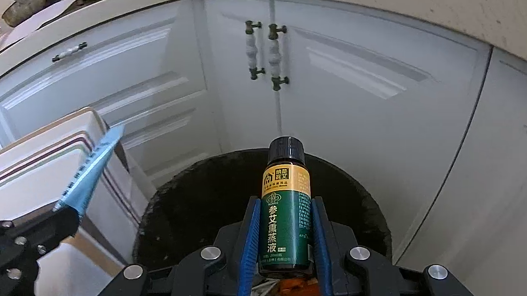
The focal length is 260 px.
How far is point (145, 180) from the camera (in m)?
0.52
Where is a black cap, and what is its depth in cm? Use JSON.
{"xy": [286, 148], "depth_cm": 13.1}
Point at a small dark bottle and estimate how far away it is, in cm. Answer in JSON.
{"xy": [284, 249], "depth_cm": 9.6}
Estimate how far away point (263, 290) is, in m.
0.33
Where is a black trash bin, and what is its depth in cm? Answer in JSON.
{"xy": [185, 215], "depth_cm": 31.3}
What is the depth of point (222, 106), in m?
0.86
